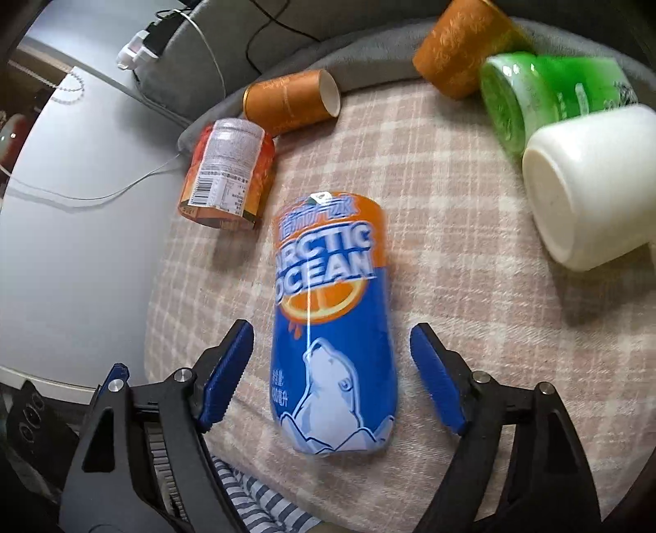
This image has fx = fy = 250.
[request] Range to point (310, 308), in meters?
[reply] 0.106
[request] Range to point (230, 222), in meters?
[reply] 0.226
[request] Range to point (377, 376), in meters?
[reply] 0.099
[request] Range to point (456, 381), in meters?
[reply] 0.070
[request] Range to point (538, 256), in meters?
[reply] 0.107
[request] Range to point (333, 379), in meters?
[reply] 0.095
